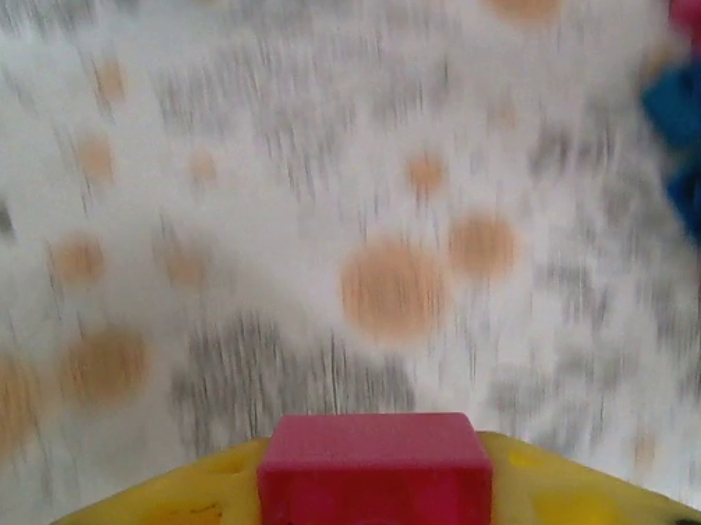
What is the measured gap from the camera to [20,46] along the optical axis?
0.742 ft

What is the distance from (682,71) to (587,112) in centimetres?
4.2

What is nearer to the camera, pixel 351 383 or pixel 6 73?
pixel 351 383

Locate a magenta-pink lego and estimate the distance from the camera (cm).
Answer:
(376, 496), 7.2 cm

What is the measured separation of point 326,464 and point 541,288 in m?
0.164

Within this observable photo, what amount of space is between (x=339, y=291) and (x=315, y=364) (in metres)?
0.029

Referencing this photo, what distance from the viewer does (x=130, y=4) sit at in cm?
23.8

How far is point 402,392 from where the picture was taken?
0.645 feet

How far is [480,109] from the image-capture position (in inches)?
9.49

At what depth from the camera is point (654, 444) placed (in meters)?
0.200

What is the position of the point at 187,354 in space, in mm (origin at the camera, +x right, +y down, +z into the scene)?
(-58, 33, 193)

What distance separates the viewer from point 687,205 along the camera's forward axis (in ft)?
0.754

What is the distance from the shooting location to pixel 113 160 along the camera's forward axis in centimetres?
21.4

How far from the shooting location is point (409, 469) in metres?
0.073

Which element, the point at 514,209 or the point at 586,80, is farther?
the point at 586,80

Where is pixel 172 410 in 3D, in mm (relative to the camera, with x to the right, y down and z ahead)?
(-61, 51, 187)

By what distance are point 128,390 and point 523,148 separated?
18.6cm

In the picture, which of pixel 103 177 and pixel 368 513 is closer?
pixel 368 513
